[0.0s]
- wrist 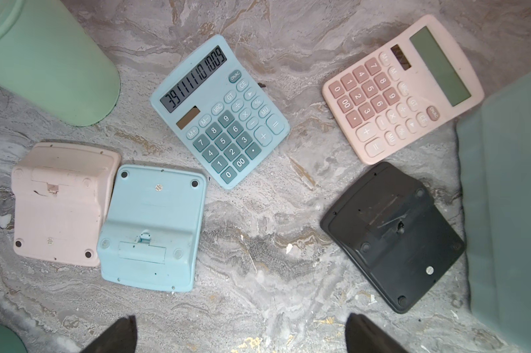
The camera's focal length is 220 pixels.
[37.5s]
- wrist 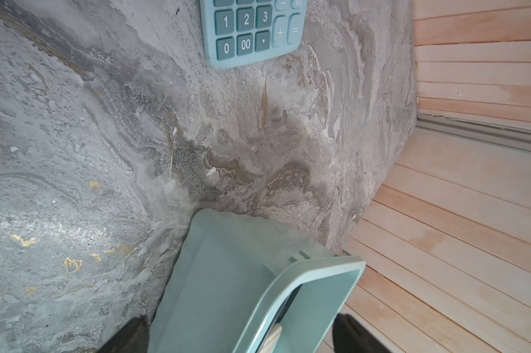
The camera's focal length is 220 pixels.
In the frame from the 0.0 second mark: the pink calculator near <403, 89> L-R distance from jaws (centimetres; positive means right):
20.0
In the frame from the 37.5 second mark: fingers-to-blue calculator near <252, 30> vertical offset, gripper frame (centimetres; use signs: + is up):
12.4
